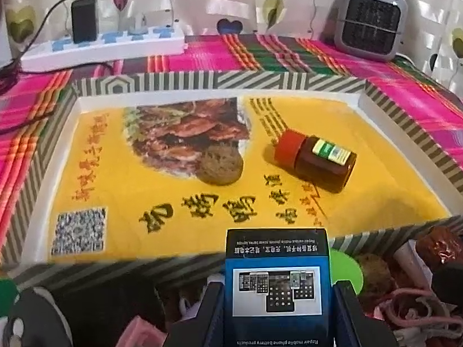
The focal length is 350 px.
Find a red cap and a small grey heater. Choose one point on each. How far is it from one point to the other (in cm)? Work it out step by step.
Red cap: at (286, 149), depth ≈ 25.0 cm
Small grey heater: at (370, 13), depth ≈ 51.8 cm
Gap in the image plane ≈ 32.9 cm
Depth gap = 51.8 - 25.0 = 26.8 cm
Distance = √(gap in the image plane² + depth gap²) = √(32.9² + 26.8²) = 42.4 cm
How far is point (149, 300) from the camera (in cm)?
14.8
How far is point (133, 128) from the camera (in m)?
0.29
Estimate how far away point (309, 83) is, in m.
0.36
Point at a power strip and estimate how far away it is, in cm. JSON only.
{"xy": [159, 41], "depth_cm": 43.8}
